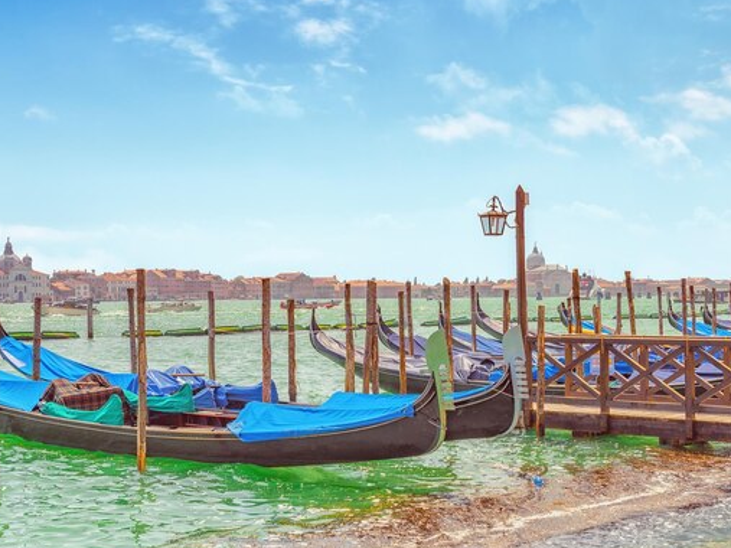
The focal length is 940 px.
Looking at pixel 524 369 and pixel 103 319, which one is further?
pixel 103 319

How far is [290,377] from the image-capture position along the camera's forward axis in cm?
1093

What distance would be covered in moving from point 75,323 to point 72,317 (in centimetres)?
1066

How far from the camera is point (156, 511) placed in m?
7.06

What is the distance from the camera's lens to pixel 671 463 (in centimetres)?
805

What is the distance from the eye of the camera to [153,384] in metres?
10.9

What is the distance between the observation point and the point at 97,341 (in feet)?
112

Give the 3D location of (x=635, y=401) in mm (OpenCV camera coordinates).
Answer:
(2653, 1257, 9358)

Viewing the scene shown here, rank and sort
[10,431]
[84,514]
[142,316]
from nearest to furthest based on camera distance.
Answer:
1. [84,514]
2. [142,316]
3. [10,431]

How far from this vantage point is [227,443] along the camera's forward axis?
813cm

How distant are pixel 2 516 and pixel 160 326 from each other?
4726cm

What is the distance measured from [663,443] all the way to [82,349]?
23.8 metres

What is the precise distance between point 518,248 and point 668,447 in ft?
7.78

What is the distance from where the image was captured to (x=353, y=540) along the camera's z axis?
19.6 ft

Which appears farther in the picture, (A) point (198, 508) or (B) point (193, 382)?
(B) point (193, 382)

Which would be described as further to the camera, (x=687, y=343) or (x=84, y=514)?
(x=687, y=343)

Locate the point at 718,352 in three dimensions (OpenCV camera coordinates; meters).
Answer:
(4.86, 1.08, 13.12)

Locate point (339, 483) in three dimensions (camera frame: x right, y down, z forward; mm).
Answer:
(-213, 1715, 7697)

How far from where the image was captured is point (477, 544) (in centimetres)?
581

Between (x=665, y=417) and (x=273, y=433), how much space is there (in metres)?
3.53

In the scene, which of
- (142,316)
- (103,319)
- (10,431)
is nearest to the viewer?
(142,316)

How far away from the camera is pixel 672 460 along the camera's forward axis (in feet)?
26.8

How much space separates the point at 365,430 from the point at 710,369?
17.4ft
